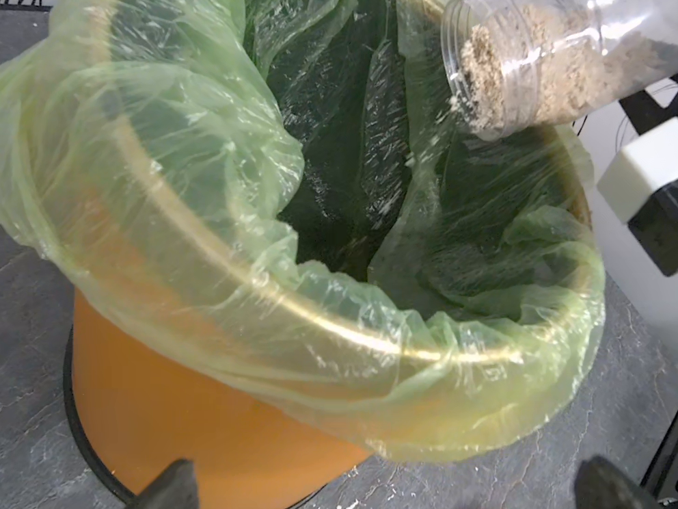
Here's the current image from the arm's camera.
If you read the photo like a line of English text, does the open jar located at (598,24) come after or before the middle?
After
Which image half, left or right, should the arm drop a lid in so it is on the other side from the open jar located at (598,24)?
Left
